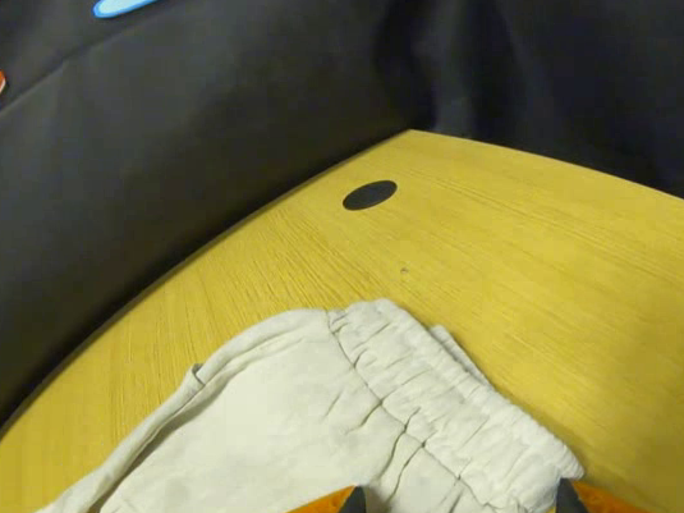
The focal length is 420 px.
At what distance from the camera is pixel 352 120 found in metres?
0.507

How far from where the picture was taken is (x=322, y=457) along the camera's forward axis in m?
0.161

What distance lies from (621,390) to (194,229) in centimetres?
44.9

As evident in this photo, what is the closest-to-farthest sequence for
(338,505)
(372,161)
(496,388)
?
(338,505), (496,388), (372,161)

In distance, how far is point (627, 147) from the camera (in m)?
0.476

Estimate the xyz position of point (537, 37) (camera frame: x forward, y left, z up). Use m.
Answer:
(0.521, -0.273, 0.419)

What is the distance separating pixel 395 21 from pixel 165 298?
18.70 inches

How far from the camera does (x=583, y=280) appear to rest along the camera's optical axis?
0.209m

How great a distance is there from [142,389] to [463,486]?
269mm

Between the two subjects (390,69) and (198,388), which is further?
(390,69)

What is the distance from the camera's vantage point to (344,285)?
0.961 ft

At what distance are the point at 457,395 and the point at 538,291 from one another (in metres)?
0.098

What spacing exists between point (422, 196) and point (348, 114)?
204mm

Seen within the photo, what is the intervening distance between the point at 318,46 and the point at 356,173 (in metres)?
0.184

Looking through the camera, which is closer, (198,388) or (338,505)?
(338,505)

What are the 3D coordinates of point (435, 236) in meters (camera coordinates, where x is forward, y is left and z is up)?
(0.306, -0.070, 0.018)

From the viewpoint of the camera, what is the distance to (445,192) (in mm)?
363

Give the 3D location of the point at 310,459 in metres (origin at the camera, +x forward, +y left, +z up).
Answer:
(0.163, 0.019, -0.101)

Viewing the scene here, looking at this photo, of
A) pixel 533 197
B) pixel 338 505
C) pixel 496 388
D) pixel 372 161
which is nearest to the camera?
pixel 338 505

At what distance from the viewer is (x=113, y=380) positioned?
32.3 cm

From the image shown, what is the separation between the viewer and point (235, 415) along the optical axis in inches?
7.92

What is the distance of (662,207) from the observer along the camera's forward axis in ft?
0.776

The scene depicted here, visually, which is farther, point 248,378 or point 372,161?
point 372,161
